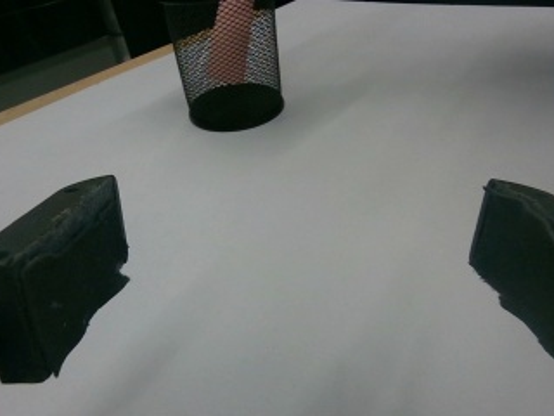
The distance between the lens and the spot at pixel (206,276) is 18.8 centimeters.
Behind the spot at pixel (362,340), at a greater camera distance, sits the spot at pixel (4,49), by 126.3 centimeters.
Checking the spot at pixel (232,234) against the cup seen at (229,66), the one with less depth is the spot at pixel (232,234).
Along the camera's viewing axis, the spot at pixel (248,269) is 18.9 centimeters out.
Looking through the camera, the spot at pixel (251,288) is about 18.0 centimeters away.
As the crow flies, the spot at pixel (248,269) to the cup seen at (229,66) is 16.4 centimeters.
The spot at pixel (291,134) is at a depth of 29.2 centimeters.
